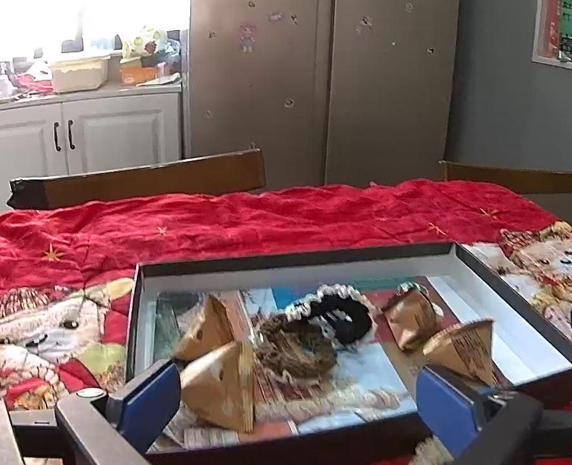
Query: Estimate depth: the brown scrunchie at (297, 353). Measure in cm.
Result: 34.4
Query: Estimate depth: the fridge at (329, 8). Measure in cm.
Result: 136.3
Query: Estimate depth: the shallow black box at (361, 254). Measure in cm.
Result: 45.2
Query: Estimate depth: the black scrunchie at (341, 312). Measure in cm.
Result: 34.9
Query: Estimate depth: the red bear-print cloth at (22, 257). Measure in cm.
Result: 47.3
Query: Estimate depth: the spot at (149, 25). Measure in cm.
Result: 189.6
